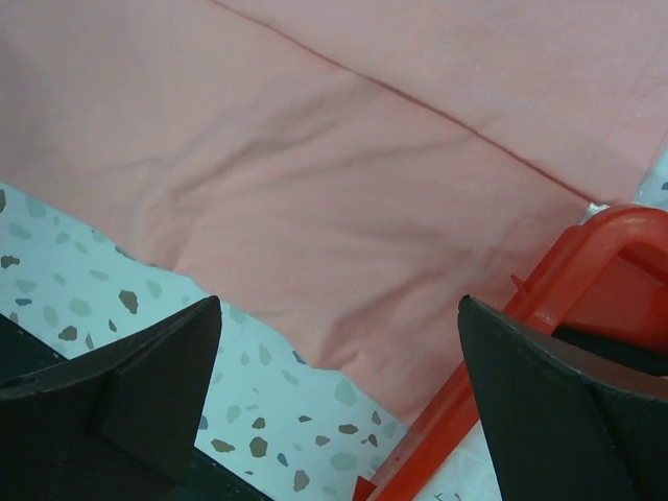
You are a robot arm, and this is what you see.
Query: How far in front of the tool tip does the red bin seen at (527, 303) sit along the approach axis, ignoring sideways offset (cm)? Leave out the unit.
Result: 1.7
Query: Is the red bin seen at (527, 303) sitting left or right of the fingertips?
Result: right
